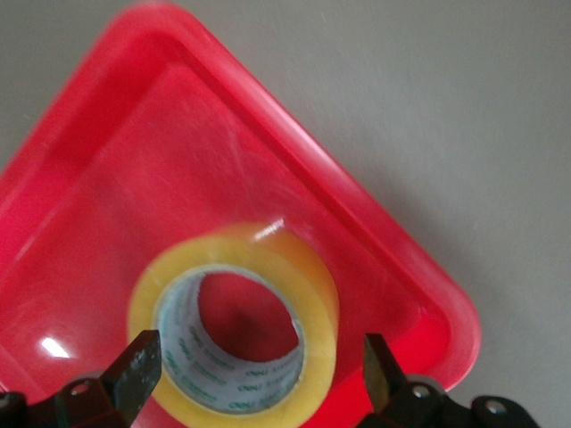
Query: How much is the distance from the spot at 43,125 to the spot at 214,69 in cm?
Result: 10.9cm or so.
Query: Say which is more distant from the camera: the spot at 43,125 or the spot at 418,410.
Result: I think the spot at 43,125.
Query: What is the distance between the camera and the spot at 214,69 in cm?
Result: I'd say 17.7cm.
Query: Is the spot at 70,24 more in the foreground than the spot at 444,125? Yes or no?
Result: No
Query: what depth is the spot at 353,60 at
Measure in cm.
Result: Around 19.5cm.
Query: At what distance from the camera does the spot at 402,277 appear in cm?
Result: Around 19.6cm.
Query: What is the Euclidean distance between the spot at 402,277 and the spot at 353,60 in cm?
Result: Estimated: 12.7cm.
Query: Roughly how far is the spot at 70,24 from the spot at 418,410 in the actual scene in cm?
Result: Looks like 28.2cm.
